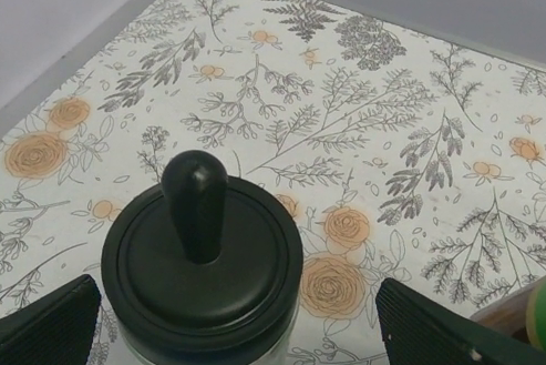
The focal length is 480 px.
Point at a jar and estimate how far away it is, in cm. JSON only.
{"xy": [203, 244], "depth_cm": 13.0}
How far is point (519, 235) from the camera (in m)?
0.280
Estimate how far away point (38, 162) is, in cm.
30.5
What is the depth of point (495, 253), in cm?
27.3
